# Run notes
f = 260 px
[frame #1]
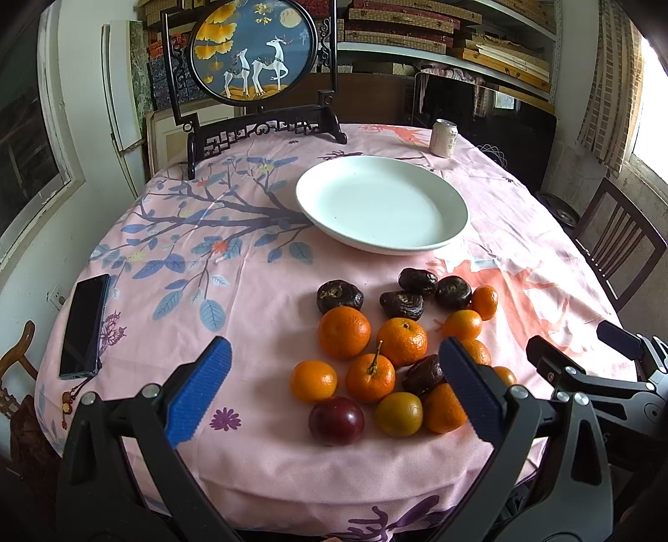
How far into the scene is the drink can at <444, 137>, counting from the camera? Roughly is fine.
52 cm
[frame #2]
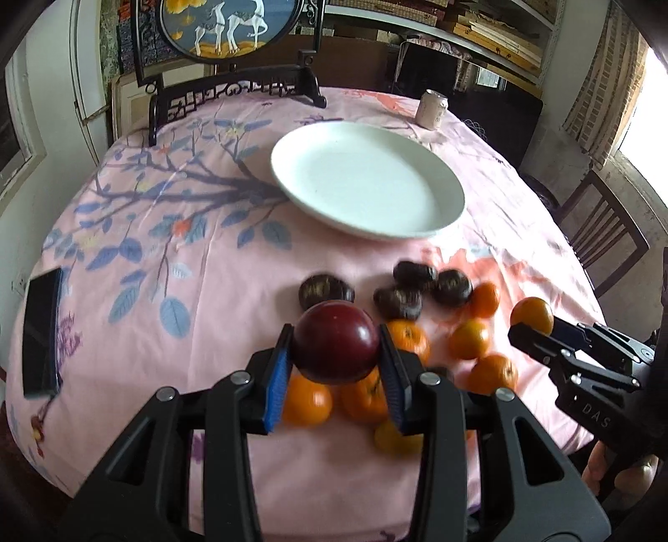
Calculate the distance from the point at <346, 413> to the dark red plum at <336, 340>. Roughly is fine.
10 cm
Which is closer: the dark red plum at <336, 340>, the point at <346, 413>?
the dark red plum at <336, 340>
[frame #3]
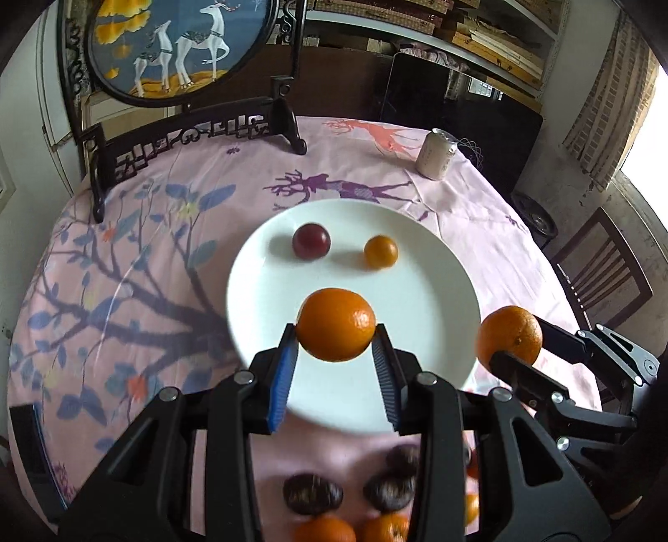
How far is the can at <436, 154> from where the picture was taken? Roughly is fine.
41 cm
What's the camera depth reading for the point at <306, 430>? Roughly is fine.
18 cm
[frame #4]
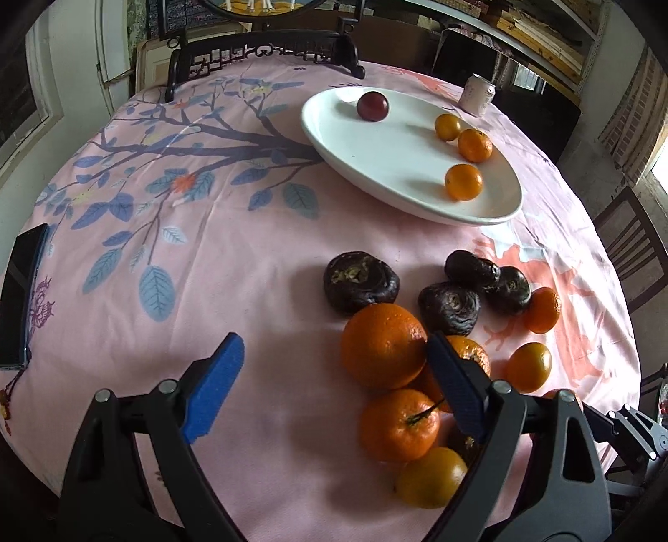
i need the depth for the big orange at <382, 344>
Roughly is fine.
11 cm
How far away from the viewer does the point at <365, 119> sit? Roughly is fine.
28 cm
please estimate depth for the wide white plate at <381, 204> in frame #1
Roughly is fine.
38 cm
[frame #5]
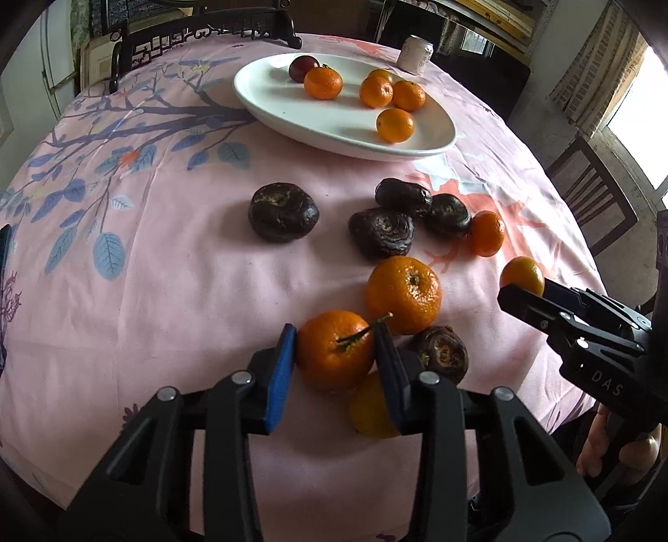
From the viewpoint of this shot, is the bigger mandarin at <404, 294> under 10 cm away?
no
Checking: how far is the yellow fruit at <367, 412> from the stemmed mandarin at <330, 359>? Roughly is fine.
3 cm
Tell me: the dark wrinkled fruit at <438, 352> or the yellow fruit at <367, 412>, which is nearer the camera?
the yellow fruit
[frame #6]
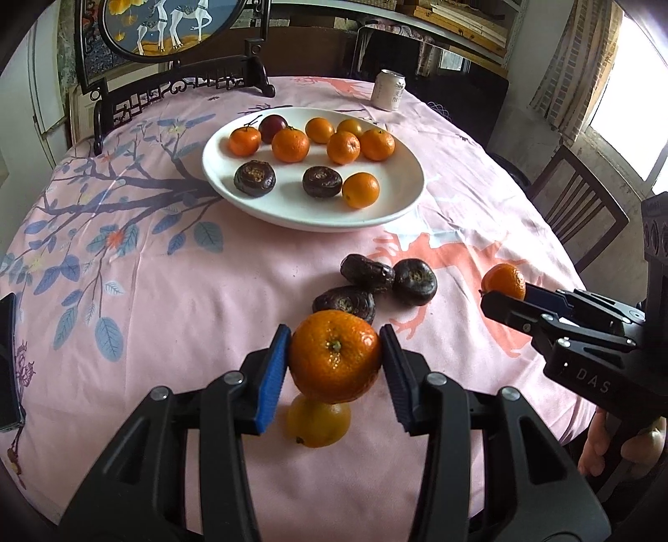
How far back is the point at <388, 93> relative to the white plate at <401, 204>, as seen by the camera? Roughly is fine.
20 cm
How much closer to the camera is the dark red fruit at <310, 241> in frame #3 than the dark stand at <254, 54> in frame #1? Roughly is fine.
15 cm
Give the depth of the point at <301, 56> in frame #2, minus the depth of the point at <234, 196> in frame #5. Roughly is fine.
27 cm
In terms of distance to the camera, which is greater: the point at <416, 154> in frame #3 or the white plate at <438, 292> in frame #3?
the point at <416, 154> in frame #3
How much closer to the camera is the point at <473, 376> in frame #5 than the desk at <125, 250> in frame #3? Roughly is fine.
11 cm
